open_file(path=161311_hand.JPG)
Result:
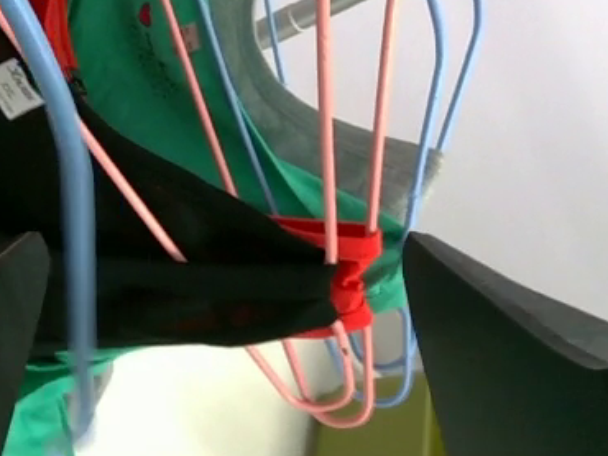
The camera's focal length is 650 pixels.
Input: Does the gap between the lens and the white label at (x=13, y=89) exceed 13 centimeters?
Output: Yes.
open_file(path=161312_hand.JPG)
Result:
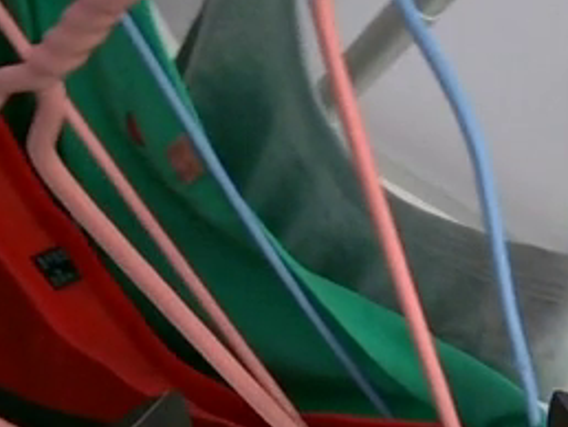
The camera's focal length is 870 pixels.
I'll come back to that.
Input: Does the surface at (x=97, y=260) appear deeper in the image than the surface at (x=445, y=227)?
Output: Yes.
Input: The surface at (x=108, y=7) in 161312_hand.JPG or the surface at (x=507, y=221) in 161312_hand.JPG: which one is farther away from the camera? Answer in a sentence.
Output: The surface at (x=507, y=221) in 161312_hand.JPG is more distant.
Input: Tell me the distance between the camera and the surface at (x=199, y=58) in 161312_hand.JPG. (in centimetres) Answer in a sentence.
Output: It's 40.9 centimeters away.
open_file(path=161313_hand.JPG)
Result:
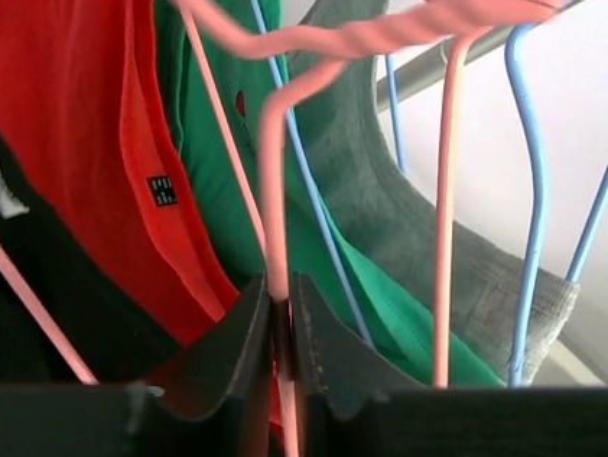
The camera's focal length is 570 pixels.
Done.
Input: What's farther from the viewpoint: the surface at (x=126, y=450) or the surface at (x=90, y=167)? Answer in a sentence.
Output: The surface at (x=90, y=167) is further.
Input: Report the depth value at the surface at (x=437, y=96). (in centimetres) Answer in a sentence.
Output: It's 60.2 centimeters away.
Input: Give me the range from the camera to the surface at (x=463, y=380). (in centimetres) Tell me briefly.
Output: Depth: 21.0 centimeters.
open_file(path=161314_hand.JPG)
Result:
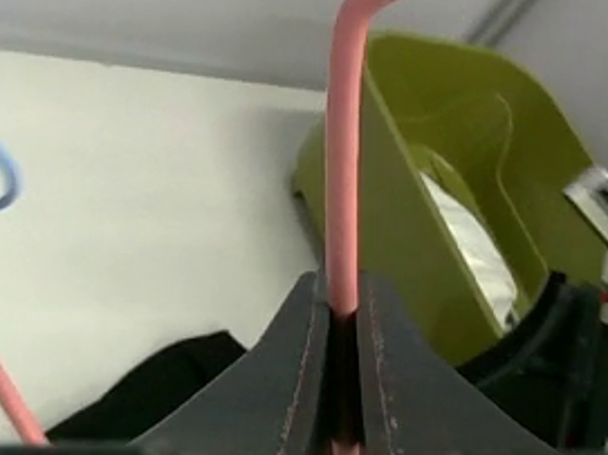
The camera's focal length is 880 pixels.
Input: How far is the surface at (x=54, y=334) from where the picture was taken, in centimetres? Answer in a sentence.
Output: That's 64.5 centimeters.
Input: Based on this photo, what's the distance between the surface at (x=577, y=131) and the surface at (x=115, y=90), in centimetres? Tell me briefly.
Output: Just about 51.2 centimeters.
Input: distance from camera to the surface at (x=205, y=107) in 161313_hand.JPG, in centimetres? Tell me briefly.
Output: About 31.0 centimeters.
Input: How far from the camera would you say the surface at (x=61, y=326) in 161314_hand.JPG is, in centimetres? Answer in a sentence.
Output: I'd estimate 65.3 centimeters.
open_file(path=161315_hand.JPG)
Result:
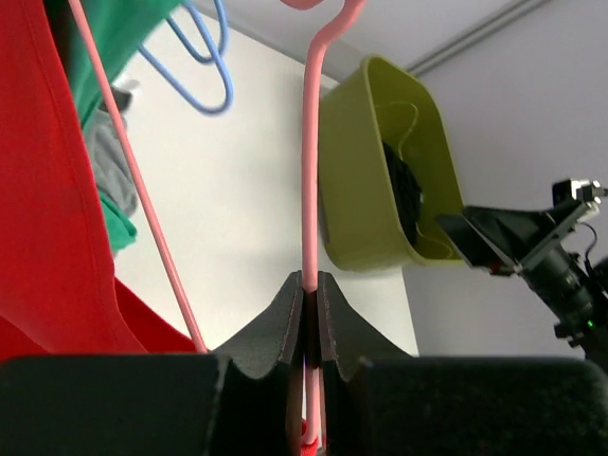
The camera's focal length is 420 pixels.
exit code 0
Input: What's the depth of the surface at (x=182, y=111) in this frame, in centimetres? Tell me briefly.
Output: 60.3 centimeters from the camera.
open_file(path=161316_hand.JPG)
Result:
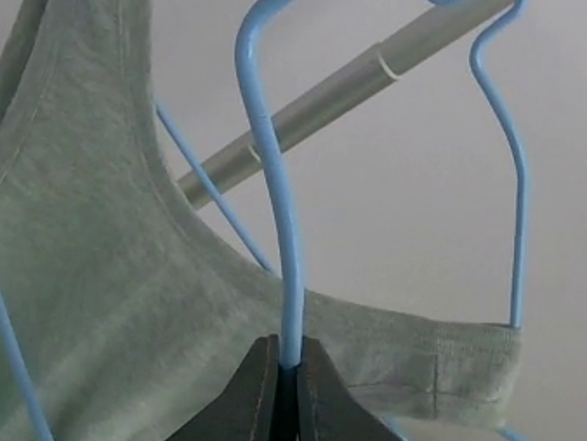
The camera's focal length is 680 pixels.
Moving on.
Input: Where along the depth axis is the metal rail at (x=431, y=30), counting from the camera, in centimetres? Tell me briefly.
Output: 34.3 centimeters.
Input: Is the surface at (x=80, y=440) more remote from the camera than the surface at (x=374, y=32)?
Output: No.
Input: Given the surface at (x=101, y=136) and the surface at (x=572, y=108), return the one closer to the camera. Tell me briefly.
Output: Looks like the surface at (x=101, y=136).
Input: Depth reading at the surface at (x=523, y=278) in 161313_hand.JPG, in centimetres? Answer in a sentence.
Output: It's roughly 20.5 centimeters from the lens.
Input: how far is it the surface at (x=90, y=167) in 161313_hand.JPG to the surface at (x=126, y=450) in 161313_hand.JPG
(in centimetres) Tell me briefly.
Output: About 26.2 centimeters.
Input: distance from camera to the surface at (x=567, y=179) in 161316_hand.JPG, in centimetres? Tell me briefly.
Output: Somewhere near 57.5 centimeters.
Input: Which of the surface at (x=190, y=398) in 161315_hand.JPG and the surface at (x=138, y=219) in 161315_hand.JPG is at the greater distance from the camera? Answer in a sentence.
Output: The surface at (x=138, y=219) in 161315_hand.JPG is further away.
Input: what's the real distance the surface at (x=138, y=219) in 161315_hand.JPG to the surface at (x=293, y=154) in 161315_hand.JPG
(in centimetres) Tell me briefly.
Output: ~33.2 centimeters
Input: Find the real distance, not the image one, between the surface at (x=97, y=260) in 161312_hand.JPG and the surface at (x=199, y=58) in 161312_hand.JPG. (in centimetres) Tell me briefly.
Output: 11.8 centimeters or so.
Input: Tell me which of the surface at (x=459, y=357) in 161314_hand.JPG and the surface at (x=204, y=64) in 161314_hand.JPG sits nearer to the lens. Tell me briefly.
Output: Should be the surface at (x=459, y=357) in 161314_hand.JPG.
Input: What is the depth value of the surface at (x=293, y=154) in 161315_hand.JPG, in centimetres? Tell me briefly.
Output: 75.6 centimeters.
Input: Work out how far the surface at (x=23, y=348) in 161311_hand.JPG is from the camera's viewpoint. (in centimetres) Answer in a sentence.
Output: The camera is 13.4 centimeters from the surface at (x=23, y=348) in 161311_hand.JPG.
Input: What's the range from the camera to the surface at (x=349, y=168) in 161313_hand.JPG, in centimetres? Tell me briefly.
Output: About 30.8 centimeters from the camera.
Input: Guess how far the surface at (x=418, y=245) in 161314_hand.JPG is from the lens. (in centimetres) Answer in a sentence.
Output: It's 71.0 centimeters away.
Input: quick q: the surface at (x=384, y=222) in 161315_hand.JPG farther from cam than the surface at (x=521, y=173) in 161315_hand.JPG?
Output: No.
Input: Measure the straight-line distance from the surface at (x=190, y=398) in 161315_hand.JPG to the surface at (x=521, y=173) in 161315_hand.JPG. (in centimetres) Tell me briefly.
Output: Around 90.5 centimeters, point to point.
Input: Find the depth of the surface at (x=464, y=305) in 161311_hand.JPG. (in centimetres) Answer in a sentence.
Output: It's 12.0 centimeters away.
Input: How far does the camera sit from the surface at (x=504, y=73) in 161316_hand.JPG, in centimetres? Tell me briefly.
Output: Roughly 52.2 centimeters from the viewpoint.
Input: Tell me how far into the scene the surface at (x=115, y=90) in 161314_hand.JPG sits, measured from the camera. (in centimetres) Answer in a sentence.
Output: The camera is 82.1 centimeters from the surface at (x=115, y=90) in 161314_hand.JPG.
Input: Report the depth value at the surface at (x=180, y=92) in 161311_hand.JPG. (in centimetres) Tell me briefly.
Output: 34.3 centimeters.
